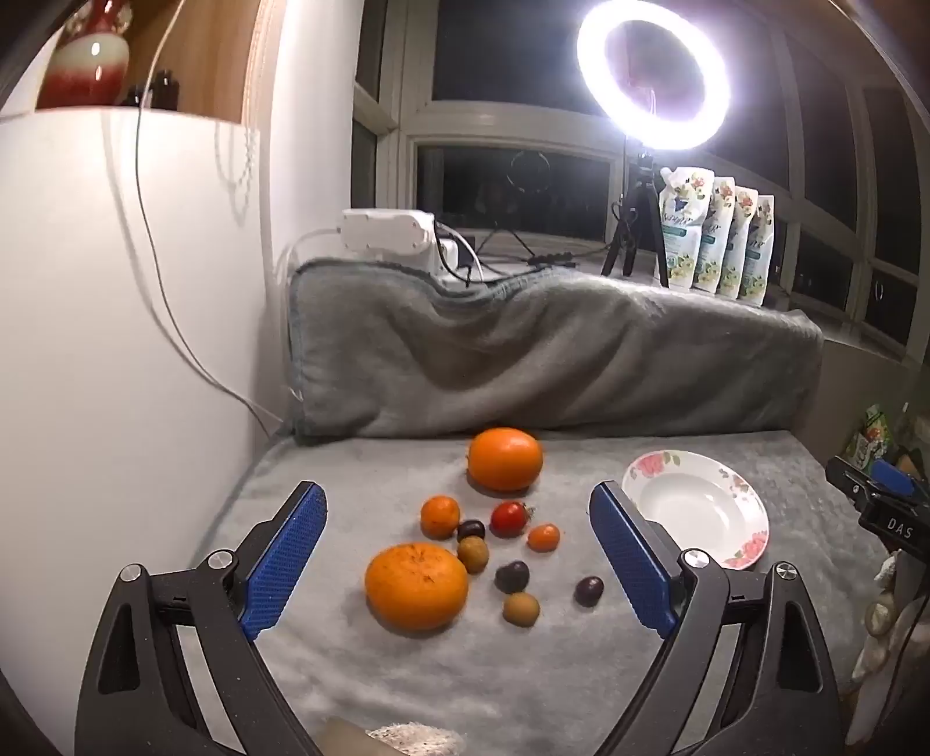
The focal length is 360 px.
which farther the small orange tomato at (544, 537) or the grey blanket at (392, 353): grey blanket
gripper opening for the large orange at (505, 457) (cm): 7
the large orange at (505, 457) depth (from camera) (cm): 34
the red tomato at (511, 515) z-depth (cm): 30
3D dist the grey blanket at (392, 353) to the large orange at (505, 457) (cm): 18
